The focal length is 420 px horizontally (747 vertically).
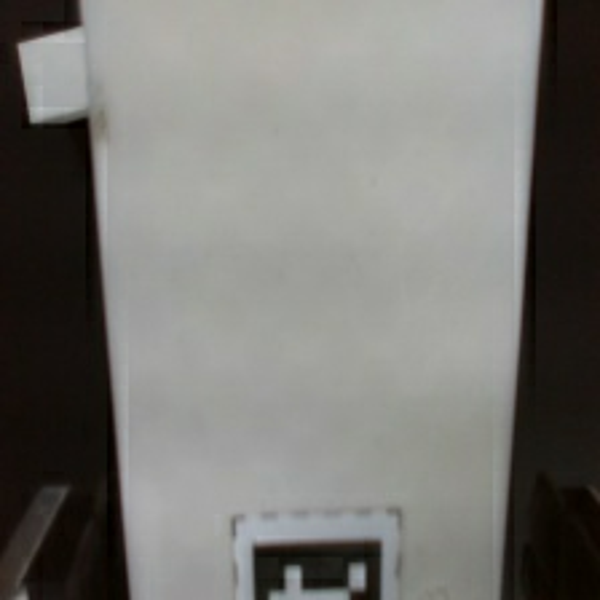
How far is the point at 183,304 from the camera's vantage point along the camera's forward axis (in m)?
0.060

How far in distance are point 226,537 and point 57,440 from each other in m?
0.222

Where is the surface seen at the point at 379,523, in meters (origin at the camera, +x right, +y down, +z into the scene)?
(0.011, 0.020, 0.065)

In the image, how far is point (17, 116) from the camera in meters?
0.221

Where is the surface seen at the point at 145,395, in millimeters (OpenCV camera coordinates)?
(-23, 8, 63)

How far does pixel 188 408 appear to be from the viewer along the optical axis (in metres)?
0.063

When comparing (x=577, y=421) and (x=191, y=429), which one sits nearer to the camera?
(x=191, y=429)

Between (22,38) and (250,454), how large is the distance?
0.722 feet

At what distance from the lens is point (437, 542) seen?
0.213ft

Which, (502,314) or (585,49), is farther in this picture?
(585,49)

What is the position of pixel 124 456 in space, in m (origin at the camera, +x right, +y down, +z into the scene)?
(-0.027, 0.014, 0.064)

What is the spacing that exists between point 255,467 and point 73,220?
20.5 centimetres

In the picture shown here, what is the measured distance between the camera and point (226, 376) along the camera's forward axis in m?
0.062

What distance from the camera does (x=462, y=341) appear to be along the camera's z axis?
0.061m

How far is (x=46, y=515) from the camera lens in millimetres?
69

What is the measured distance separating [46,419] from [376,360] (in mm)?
242

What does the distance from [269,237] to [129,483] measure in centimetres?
3.0

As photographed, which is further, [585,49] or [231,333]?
[585,49]

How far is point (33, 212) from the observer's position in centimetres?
22.7

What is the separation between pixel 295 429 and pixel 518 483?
0.768 ft

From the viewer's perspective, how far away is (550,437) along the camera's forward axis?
0.247m
